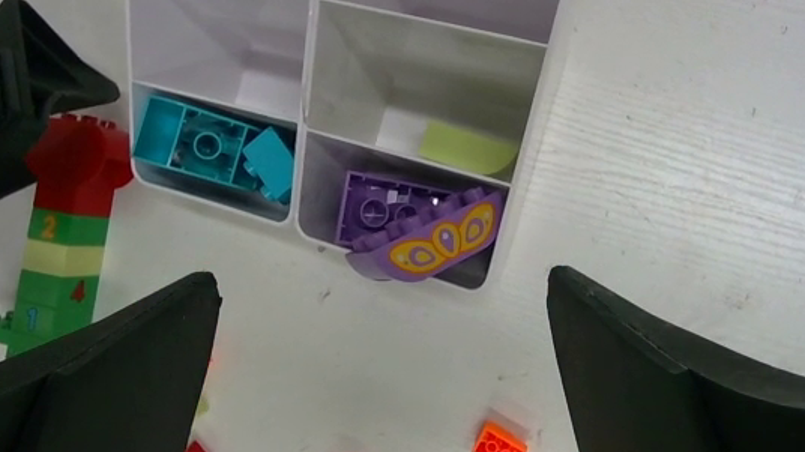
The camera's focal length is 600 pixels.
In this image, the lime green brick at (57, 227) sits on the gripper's left.
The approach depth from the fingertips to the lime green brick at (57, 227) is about 14.0 centimetres.
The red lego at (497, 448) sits 30.3 centimetres from the camera.
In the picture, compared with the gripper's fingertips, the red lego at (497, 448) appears lower.
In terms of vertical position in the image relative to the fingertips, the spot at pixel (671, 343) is further down.
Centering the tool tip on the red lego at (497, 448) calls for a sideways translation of 5.4 centimetres to the right.
